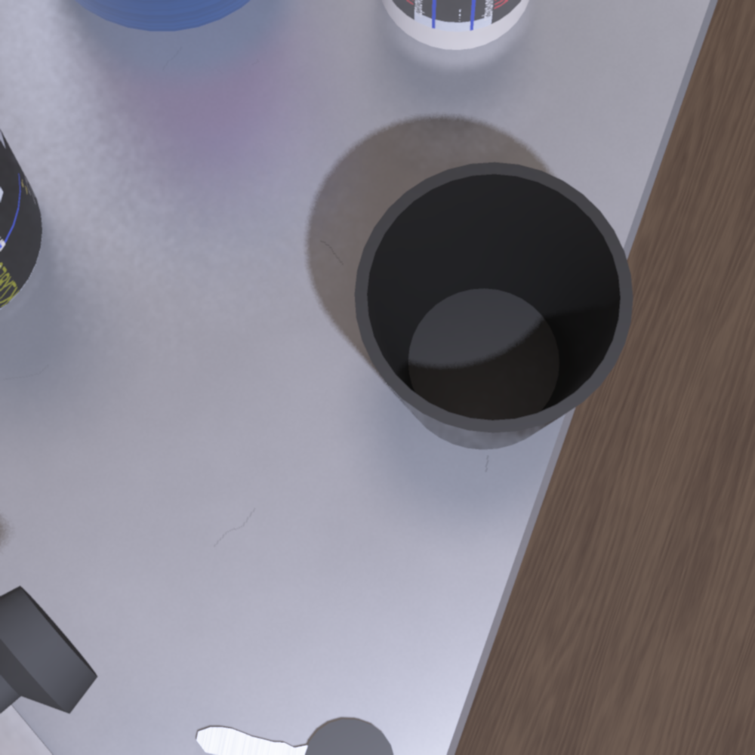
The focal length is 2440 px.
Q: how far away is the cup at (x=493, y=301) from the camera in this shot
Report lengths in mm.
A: ~661 millimetres.
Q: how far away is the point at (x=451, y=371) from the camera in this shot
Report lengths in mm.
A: ~657 millimetres.
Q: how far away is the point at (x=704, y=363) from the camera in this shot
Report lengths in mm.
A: ~1374 millimetres.
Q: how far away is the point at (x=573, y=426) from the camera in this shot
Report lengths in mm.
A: ~1368 millimetres.
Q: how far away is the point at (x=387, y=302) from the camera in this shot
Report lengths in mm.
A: ~615 millimetres.
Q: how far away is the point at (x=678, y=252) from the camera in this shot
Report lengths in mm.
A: ~1388 millimetres.
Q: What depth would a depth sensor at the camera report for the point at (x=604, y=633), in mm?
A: ~1344 millimetres.
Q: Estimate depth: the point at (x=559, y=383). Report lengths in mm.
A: ~648 millimetres.
